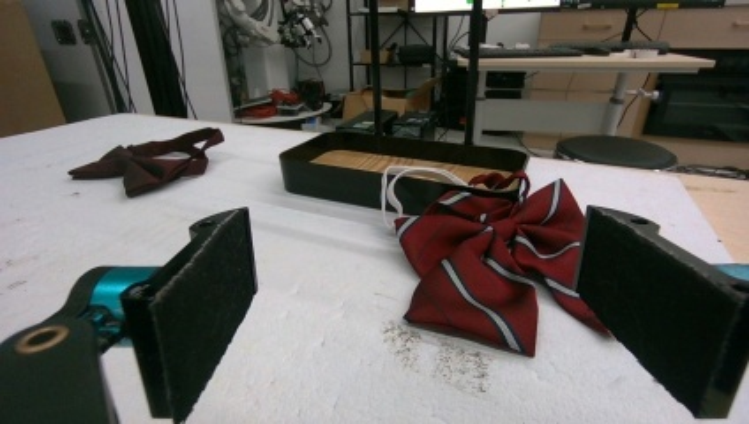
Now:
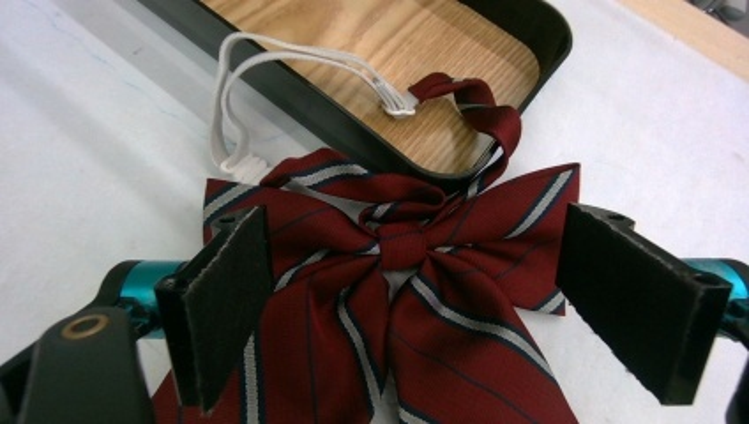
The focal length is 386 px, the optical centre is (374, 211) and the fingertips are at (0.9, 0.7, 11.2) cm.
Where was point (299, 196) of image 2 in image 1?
[442, 216]
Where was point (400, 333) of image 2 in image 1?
[524, 259]
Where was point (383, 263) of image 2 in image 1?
[497, 233]
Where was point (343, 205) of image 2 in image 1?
[466, 215]
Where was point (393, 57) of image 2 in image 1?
[451, 171]
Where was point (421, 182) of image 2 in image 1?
[496, 199]
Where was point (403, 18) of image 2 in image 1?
[443, 166]
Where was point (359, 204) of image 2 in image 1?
[473, 214]
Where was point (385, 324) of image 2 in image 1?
[514, 260]
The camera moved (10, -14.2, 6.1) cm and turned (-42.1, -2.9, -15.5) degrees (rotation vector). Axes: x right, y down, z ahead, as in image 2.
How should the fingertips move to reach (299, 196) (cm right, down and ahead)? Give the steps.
Match in image 1: (442, 216)
Lens distortion: small
Corrected for the turn = (442, 216) rotated by (42.1, 2.9, 15.5) degrees = (530, -94)
Disparity in y = -94 - 196 = -290 px
Pixels from centre = -94 - 211 = -305 px
Depth = (focal length * move down - pixels from centre * move ahead) / disparity = (386 * (-14.2) - (-305) * 6.1) / (-290) = (-5481.2 - (-1860.5)) / (-290) = -3620.7 / (-290) = 12.5 cm
Right of the camera = (x - centre x) * depth / focal length = (299 - 374) * 12.5 / 386 = -2.4 cm
Down from the camera = (y - centre y) * depth / focal length = (196 - 211) * 12.5 / 386 = -0.5 cm
From the fingertips = (right, down, depth) - fingertips = (-2.4, -0.5, 12.5) - (0.9, 0.7, 11.2) = (-3.3, -1.2, 1.3) cm
Is that point where the fingertips would close? no
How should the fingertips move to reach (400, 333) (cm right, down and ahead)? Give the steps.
Match in image 1: (524, 259)
Lens distortion: small
Corrected for the turn = (524, 259) rotated by (42.1, 2.9, 15.5) degrees = (596, -2)
Disparity in y = -2 - 333 = -335 px
Pixels from centre = -2 - 211 = -213 px
Depth = (focal length * move down - pixels from centre * move ahead) / disparity = (386 * (-14.2) - (-213) * 6.1) / (-335) = (-5481.2 - (-1299.3)) / (-335) = -4181.9 / (-335) = 12.5 cm
Right of the camera = (x - centre x) * depth / focal length = (400 - 374) * 12.5 / 386 = 0.8 cm
Down from the camera = (y - centre y) * depth / focal length = (333 - 211) * 12.5 / 386 = 4.0 cm
From the fingertips = (right, down, depth) - fingertips = (0.8, 4.0, 12.5) - (0.9, 0.7, 11.2) = (-0.1, 3.3, 1.3) cm
Is that point where the fingertips would close? no
